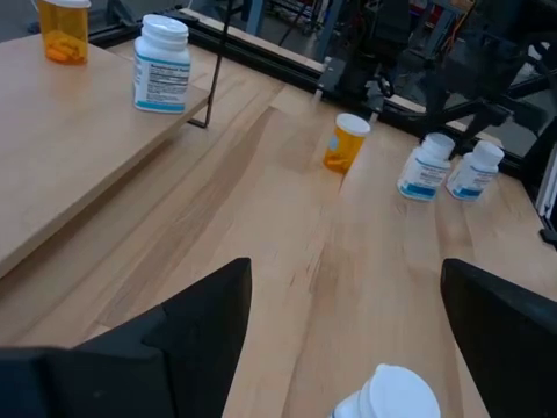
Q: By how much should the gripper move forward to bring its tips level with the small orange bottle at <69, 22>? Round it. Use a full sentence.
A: Measured along the approach axis, the fingertips are short of the small orange bottle at <69, 22> by 31 cm.
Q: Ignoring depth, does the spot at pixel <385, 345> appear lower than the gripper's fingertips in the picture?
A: Yes.
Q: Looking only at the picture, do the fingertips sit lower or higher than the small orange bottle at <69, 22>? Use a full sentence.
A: In the picture, the fingertips appear lower than the small orange bottle at <69, 22>.
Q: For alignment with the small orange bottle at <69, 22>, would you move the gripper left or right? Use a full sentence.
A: To center on the small orange bottle at <69, 22>, the arm must translate left.
